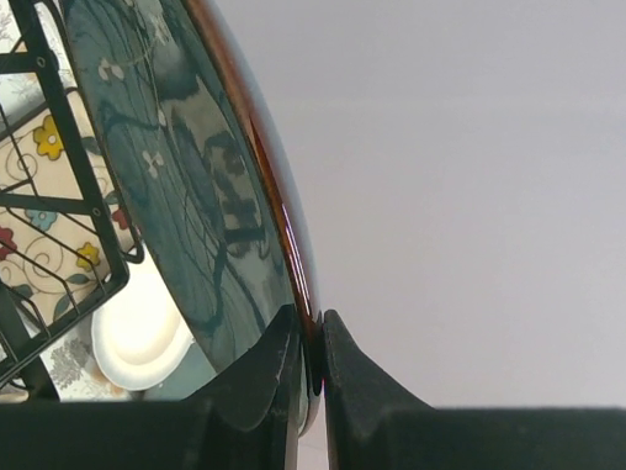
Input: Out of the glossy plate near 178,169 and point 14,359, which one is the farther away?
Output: Point 14,359.
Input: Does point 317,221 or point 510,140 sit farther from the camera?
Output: Point 317,221.
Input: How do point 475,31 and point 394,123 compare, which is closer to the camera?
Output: Point 475,31.
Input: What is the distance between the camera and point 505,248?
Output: 21.5 inches.
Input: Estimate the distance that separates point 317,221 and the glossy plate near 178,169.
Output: 18.1 inches.
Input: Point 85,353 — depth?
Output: 24.2 inches.
